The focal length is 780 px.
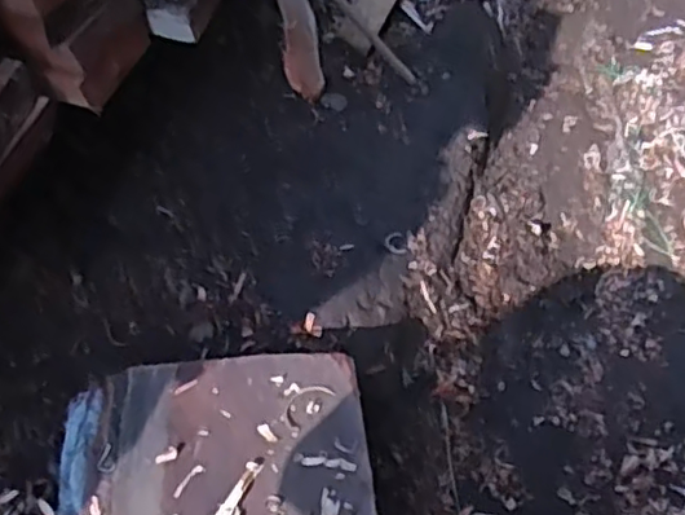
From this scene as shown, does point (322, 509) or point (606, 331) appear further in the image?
point (606, 331)

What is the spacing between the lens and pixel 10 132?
763mm

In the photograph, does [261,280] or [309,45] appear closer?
[261,280]

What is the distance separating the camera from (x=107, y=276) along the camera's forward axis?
0.98m

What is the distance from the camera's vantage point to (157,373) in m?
0.82

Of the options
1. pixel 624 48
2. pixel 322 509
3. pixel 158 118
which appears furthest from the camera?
pixel 624 48

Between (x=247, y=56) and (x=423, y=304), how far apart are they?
466 mm

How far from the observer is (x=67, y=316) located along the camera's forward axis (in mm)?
939

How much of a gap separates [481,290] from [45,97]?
1.989 feet

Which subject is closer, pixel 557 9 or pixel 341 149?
pixel 341 149

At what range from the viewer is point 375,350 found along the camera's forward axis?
953 millimetres

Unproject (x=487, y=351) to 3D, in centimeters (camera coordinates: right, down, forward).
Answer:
(19.3, 12.4, 103.3)

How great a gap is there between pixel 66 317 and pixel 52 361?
0.183ft

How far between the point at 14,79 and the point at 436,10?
729 millimetres

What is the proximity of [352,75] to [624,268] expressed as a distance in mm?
490

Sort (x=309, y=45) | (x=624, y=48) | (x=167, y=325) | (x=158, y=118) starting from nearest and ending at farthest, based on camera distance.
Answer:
(x=167, y=325), (x=158, y=118), (x=309, y=45), (x=624, y=48)

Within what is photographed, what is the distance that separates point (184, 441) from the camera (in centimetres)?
78.3

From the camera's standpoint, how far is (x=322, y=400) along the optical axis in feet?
2.65

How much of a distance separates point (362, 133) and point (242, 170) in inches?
7.16

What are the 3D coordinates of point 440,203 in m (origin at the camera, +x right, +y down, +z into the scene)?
(0.135, -0.074, 1.074)

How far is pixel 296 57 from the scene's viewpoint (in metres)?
1.18

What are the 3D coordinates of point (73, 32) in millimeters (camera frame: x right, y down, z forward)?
(-268, -223, 771)

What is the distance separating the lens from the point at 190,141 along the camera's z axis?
3.565 feet
